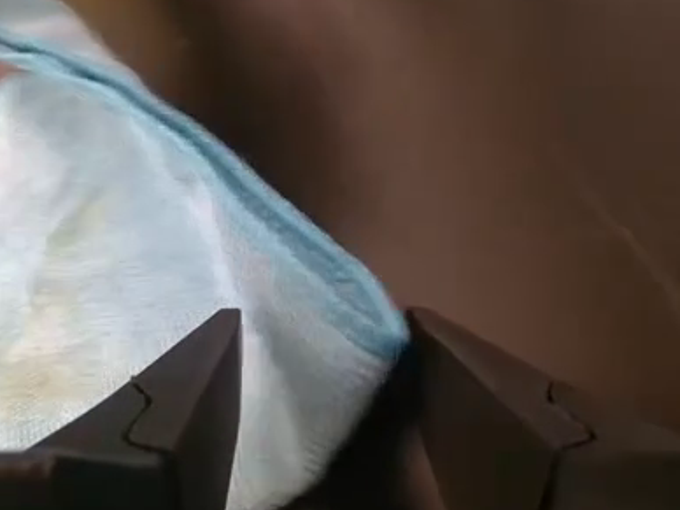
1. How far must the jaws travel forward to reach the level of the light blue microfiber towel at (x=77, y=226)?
Roughly 7.1 cm.
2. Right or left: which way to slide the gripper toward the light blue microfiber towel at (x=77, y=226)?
Left, judging by the image.
